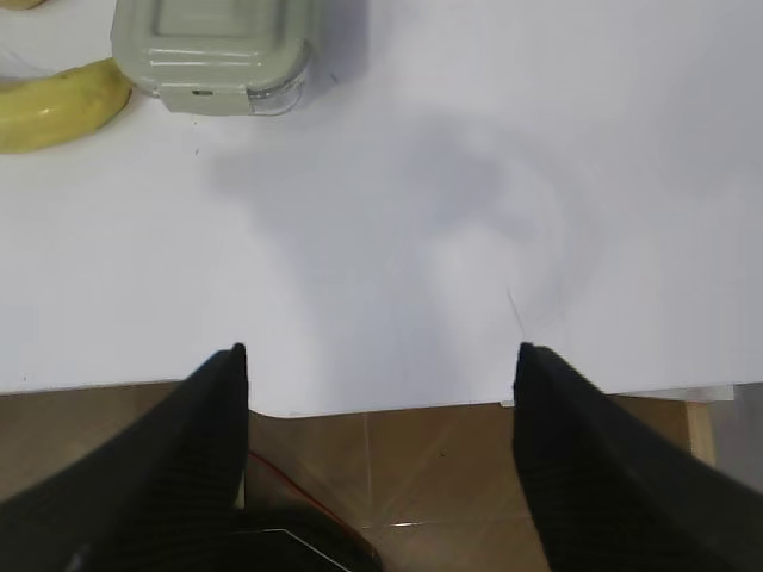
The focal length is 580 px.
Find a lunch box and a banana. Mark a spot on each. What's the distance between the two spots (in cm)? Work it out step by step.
Lunch box: pixel (216, 49), depth ≈ 29.4 cm
Banana: pixel (60, 101), depth ≈ 32.0 cm
Difference in the image plane ≈ 9.4 cm
Depth difference = 32.0 − 29.4 = 2.6 cm
Straight-line distance = √(difference in the image plane² + depth difference²) = √(9.4² + 2.6²) = 9.8 cm
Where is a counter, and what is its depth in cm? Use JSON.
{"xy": [477, 179], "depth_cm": 34.2}
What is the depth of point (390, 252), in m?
0.333
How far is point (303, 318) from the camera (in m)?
0.324
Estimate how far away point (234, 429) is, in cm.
10.9
